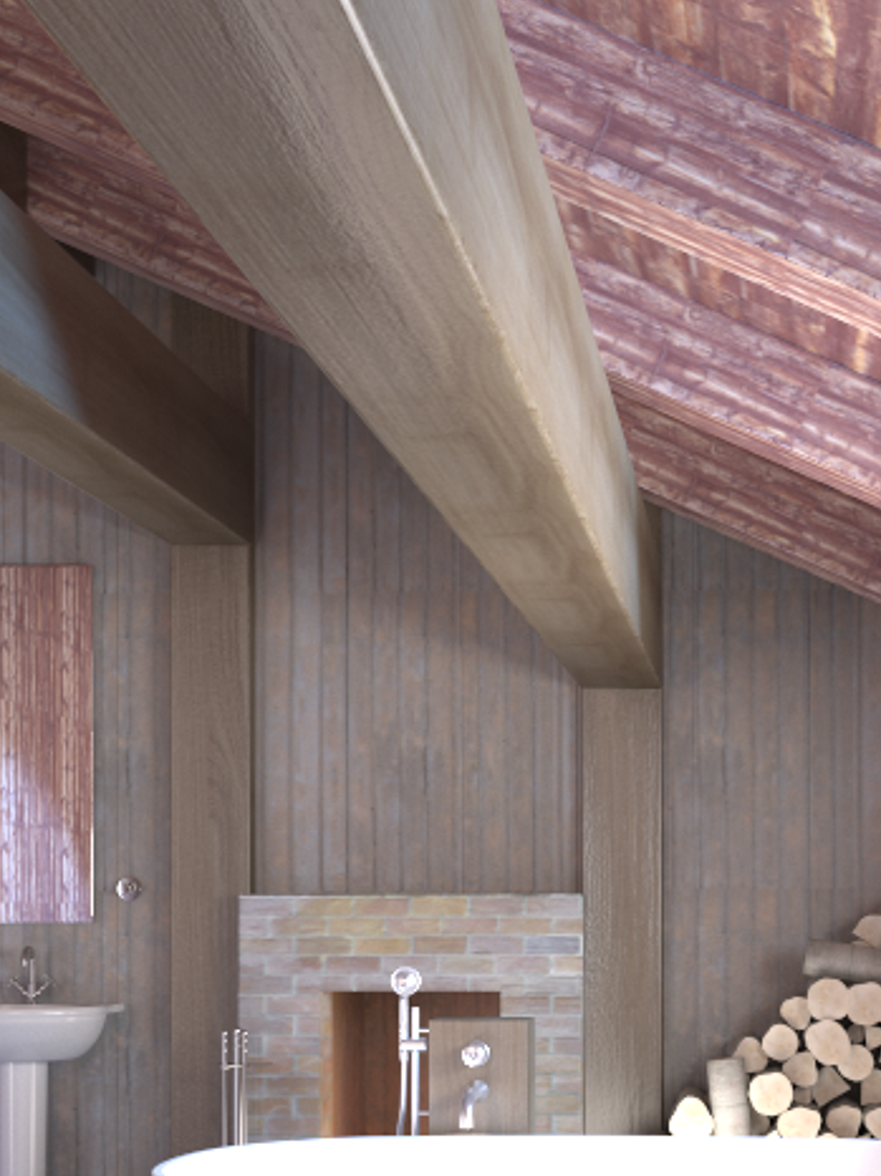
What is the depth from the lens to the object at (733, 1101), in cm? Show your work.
Edge pixels: (725, 1057), (734, 1136)
Real span across the line of sight ≈ 24.9 cm
Span in the image = √((734 - 725)² + (1136 - 1057)²) = 80 px
Focal length ≈ 2240 px
Distance from the camera = focal length · real span / span in the image = 2240 · 24.9 / 80 = 697.2 cm
